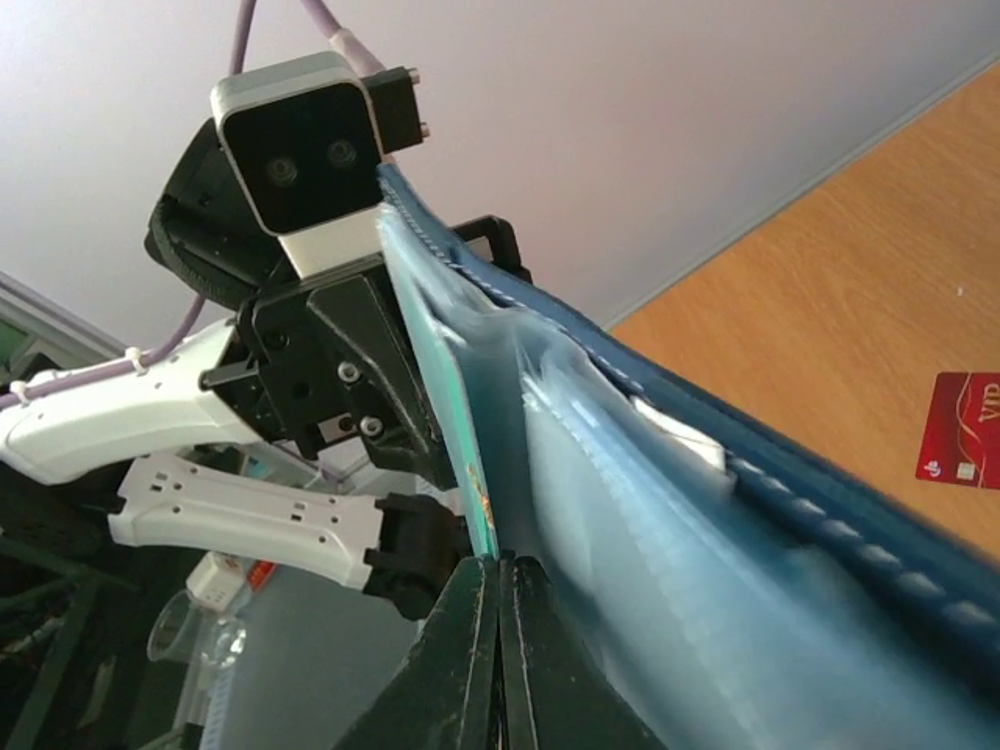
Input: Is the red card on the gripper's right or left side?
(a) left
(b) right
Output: b
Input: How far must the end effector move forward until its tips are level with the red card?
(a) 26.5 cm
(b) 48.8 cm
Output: a
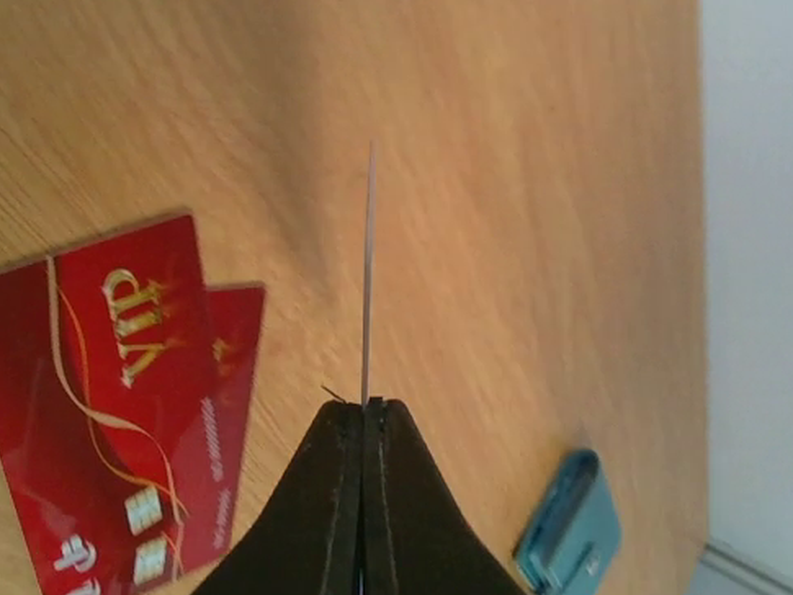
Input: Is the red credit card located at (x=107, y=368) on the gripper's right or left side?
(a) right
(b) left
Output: b
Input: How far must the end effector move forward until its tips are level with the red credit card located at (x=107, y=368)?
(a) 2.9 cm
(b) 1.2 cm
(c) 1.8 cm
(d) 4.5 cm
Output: d
